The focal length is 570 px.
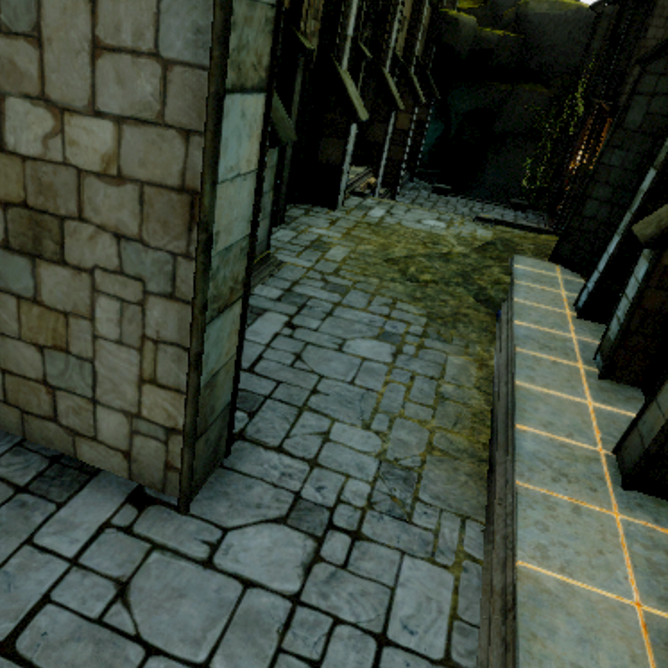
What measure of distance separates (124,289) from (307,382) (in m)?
3.50

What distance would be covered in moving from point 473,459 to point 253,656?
3544 mm

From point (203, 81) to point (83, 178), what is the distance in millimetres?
1276

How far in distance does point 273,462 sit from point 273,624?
1.88 m

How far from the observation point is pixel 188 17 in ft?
11.8

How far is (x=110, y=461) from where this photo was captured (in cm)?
535

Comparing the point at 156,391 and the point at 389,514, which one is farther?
the point at 389,514

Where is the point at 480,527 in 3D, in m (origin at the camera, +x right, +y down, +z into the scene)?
(1.40, 1.89, 5.81)

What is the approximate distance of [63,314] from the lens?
4795mm

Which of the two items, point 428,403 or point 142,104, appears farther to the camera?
point 428,403

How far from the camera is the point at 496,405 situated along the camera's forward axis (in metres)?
7.92

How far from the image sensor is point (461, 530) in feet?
18.7

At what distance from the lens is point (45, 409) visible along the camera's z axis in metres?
5.33

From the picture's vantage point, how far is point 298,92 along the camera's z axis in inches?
499

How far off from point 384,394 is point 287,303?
287 cm

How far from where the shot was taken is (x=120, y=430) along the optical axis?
203 inches

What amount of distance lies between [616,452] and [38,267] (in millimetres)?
6384

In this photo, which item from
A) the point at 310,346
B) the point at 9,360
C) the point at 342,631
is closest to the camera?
the point at 342,631

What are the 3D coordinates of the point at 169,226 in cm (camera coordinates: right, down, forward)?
(-125, -81, 420)

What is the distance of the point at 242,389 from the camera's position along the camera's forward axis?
7.17 metres

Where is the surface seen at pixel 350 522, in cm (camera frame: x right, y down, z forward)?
(12, 179, 550)

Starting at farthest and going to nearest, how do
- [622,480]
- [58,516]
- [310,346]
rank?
[310,346] → [622,480] → [58,516]
